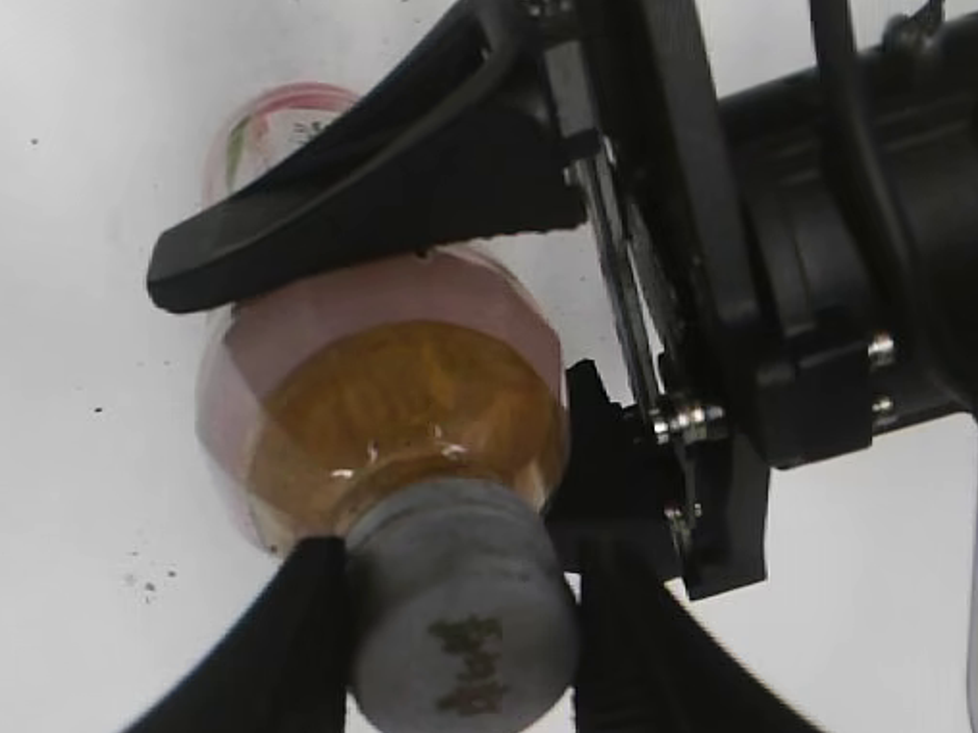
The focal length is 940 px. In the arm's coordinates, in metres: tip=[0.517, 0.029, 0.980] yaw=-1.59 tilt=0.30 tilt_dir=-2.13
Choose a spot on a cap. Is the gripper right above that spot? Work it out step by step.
Cap: at (463, 645)
Going straight down, the gripper lands at: (467, 614)
Offset right in the picture: about -0.003 m
Offset up in the picture: about 0.006 m (as if seen from straight overhead; perspective puts the point's pixel below the landing spot)
Picture right, in the arm's axes = (cos(yaw), sin(yaw)) = (cos(-1.59), sin(-1.59)) = (-0.019, -1.000)
Picture up, in the arm's axes = (-sin(yaw), cos(yaw)) = (1.000, -0.019)
Move = offset right * picture right + offset up * picture up = -0.003 * (-0.019, -1.000) + 0.006 * (1.000, -0.019) = (0.006, 0.003) m
Goal = tip + move = (0.517, 0.029) + (0.006, 0.003) = (0.523, 0.032) m
Length of the move = sqrt(0.006^2 + 0.003^2) = 0.007 m
Lined up (within 0.02 m)? 0.007 < 0.02, so yes
